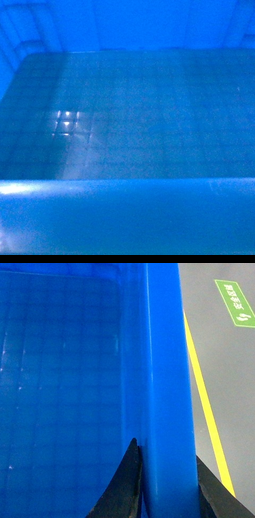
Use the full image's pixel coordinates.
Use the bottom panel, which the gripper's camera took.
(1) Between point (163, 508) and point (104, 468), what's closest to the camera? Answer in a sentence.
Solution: Point (163, 508) is closer.
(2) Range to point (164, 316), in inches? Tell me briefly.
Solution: Maybe 3.2 inches.
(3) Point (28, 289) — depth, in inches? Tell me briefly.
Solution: 10.3 inches or so.
